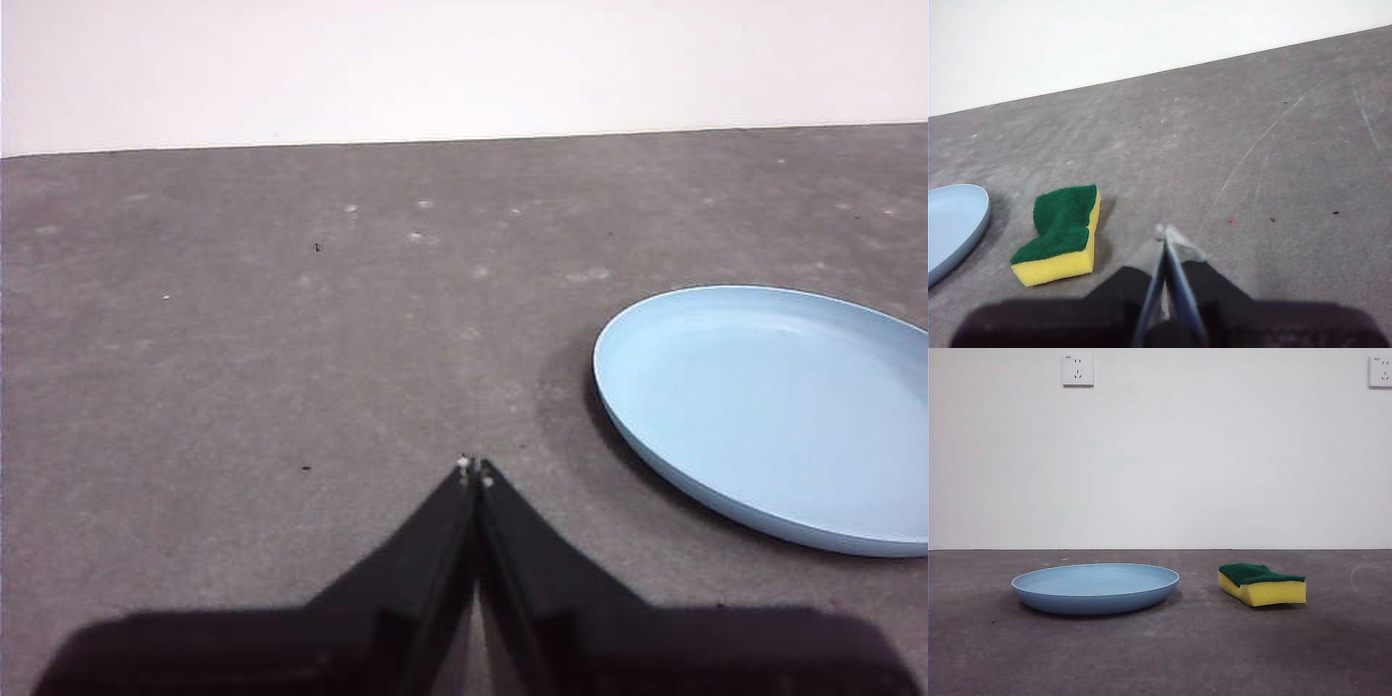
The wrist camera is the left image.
1. What's the difference between how far the spot at pixel column 145, row 239 is and how far the plate at column 775, row 412 is from the camera?
approximately 16.9 cm
2. Less than 30 cm between the lens and the spot at pixel column 468, row 673? (yes/no)
yes
3. Which one is less deep in the scene, the spot at pixel column 867, row 519 or the spot at pixel column 290, row 272?
the spot at pixel column 867, row 519
4. Determine whether the spot at pixel column 229, row 106 is located at a distance greater than 130 cm from the camera. (yes/no)
no
5. Say which is nearer to the lens: the spot at pixel column 411, row 256 or the spot at pixel column 388, row 418.
the spot at pixel column 388, row 418
